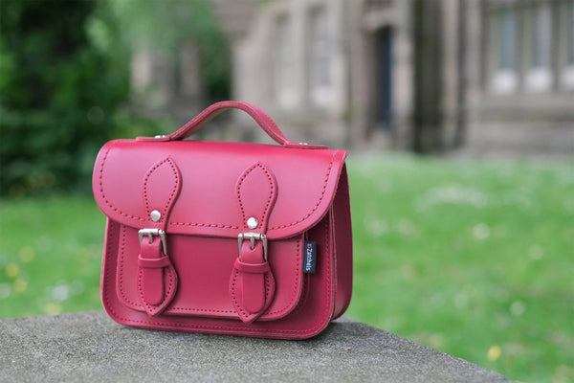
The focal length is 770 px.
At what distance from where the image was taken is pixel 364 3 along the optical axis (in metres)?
16.0

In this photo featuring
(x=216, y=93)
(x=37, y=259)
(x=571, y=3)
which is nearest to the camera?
(x=37, y=259)

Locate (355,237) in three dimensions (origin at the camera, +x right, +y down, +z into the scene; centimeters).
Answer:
(59, 40, 671)

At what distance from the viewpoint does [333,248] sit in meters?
1.77

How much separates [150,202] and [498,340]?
301 cm

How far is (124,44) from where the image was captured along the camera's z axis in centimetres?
2422

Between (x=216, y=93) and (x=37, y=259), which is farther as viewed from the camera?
(x=216, y=93)

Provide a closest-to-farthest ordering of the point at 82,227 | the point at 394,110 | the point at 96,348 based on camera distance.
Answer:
the point at 96,348
the point at 82,227
the point at 394,110

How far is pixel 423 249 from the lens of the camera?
20.4 ft

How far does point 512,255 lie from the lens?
593 cm

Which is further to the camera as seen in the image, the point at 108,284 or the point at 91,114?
the point at 91,114

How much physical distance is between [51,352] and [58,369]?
0.14 meters

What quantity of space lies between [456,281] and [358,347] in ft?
12.6

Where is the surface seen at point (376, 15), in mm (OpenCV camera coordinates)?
(1793, -3518, 15531)

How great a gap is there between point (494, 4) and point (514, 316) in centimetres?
952

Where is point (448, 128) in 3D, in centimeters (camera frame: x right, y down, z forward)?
(294, -114, 1413)

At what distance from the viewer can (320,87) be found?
1759 cm

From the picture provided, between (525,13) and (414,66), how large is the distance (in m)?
2.44

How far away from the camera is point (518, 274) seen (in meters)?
5.47

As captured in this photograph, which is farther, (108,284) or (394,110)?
(394,110)

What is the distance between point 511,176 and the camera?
927 centimetres

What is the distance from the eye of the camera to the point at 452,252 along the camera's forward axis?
6.11m

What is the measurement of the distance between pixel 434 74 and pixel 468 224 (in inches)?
318
